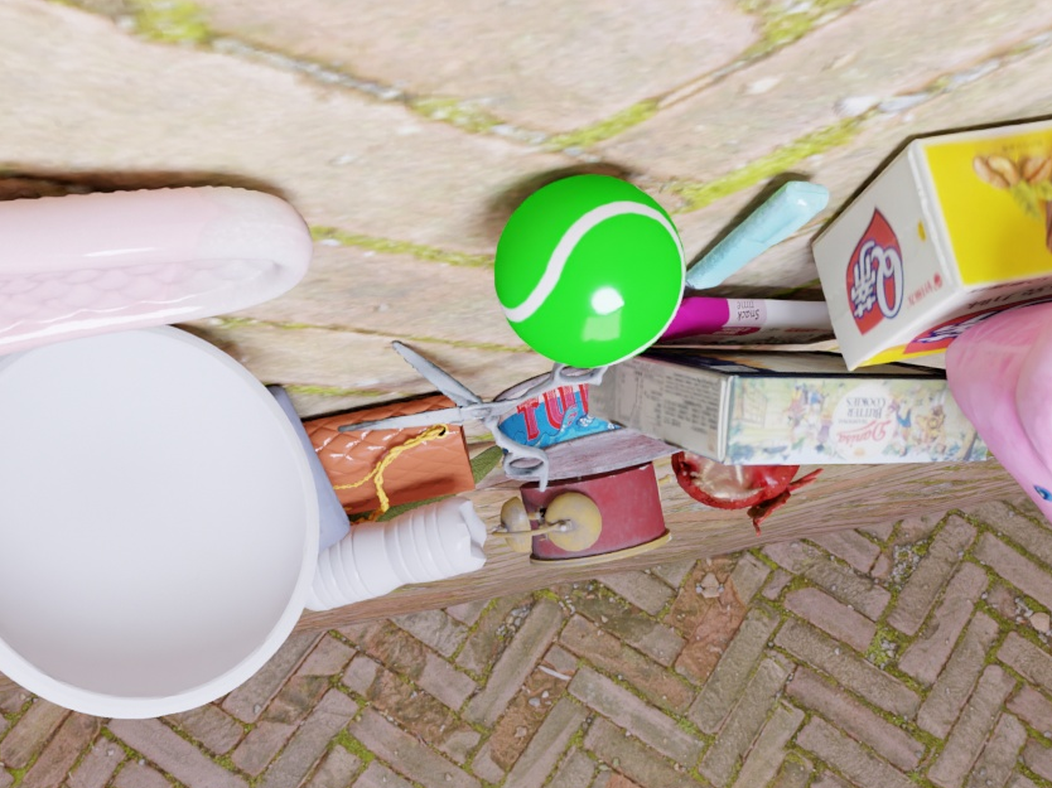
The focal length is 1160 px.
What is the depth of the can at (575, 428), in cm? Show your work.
Edges: (499, 424), (675, 449)
True size parallel to the image plane ≈ 10.9 cm
Size in pixels = sqrt((675 - 499)^2 + (449 - 424)^2) = 178 px
Depth = focal length * true size / size in pixels = 1160 * 10.9 / 178 = 71.0 cm
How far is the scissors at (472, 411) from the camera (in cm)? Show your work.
Edges: (341, 427), (547, 485)
True size parallel to the image plane ≈ 11.2 cm
Size in pixels = sqrt((547 - 341)^2 + (485 - 427)^2) = 214 px
Depth = focal length * true size / size in pixels = 1160 * 11.2 / 214 = 60.7 cm
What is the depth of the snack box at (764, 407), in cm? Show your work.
Edges: (591, 409), (960, 409)
True size parallel to the image plane ≈ 18.3 cm
Size in pixels = 960 - 591 = 369 px
Depth = focal length * true size / size in pixels = 1160 * 18.3 / 369 = 57.5 cm
